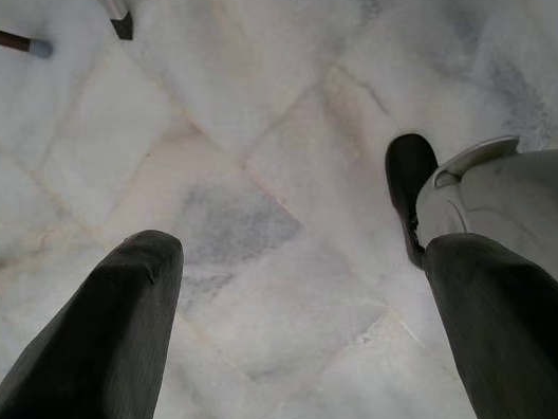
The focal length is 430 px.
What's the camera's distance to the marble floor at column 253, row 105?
~61.6 centimeters
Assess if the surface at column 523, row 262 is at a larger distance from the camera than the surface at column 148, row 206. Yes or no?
No
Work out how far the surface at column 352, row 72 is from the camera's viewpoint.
~59.3 centimeters
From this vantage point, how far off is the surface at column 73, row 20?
~63.0 centimeters
